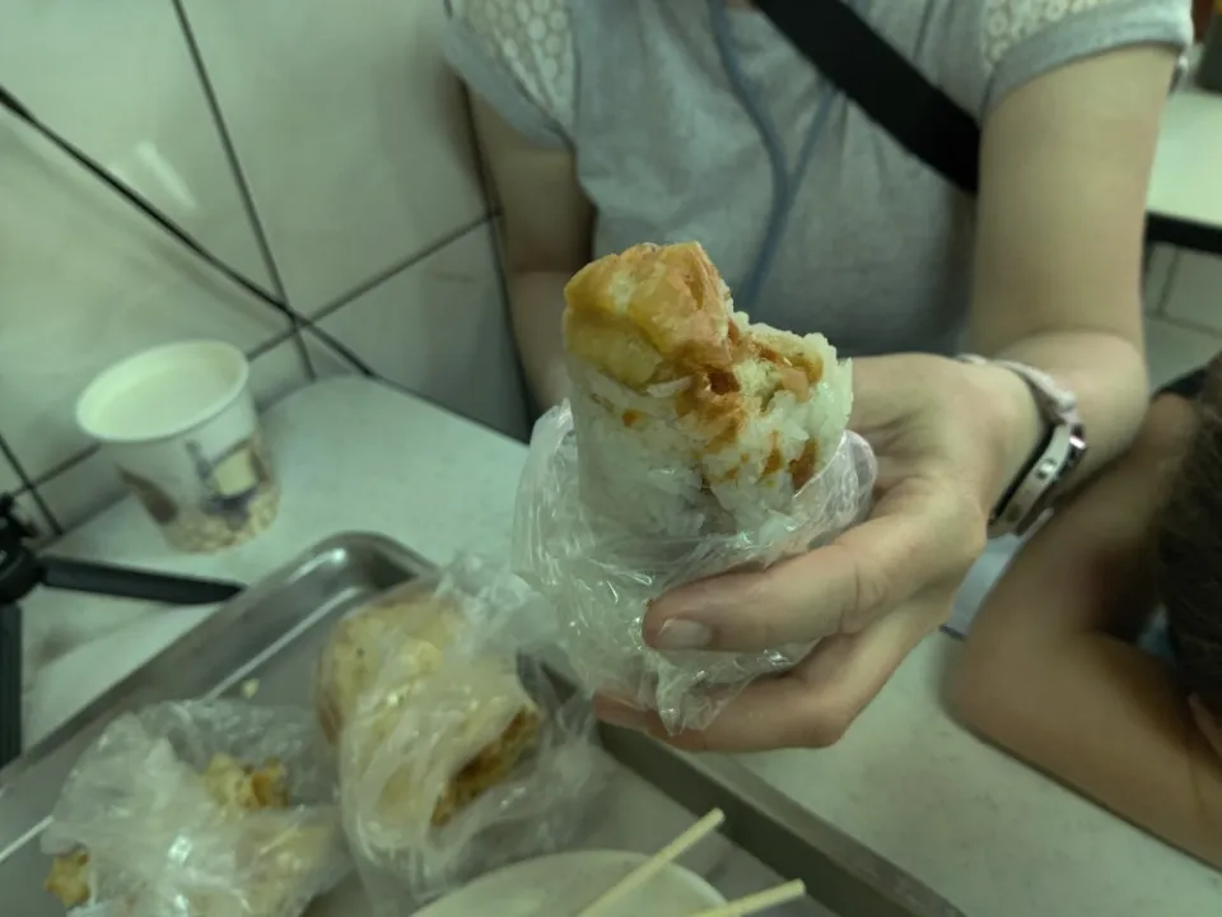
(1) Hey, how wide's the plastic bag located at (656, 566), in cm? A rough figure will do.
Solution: 10 cm or so.
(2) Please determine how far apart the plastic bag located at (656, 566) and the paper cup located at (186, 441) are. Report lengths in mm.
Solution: It's about 244 mm.
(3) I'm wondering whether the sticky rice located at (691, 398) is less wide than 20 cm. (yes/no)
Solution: Yes.
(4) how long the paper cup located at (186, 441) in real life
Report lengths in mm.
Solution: Maybe 88 mm.
